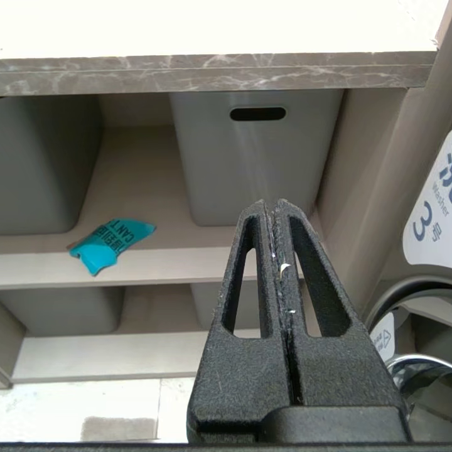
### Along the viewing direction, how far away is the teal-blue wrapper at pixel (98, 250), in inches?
28.0 inches

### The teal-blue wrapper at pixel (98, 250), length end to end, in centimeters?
12.3 centimeters

